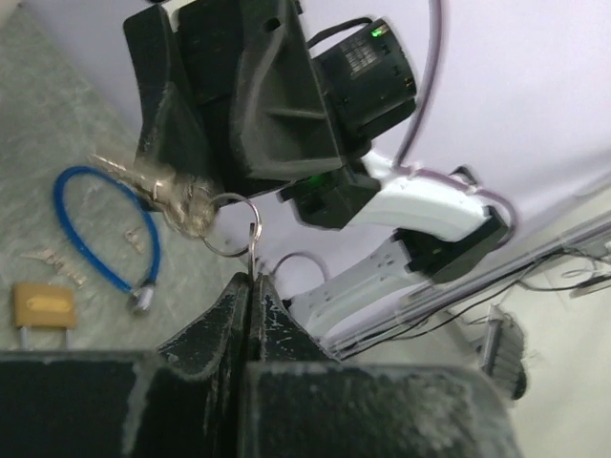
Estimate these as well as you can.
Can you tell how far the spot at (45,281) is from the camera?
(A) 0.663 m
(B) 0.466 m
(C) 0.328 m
B
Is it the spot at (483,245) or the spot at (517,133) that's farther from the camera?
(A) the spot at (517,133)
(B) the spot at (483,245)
A
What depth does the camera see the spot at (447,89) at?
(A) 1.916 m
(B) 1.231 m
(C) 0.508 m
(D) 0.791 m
D
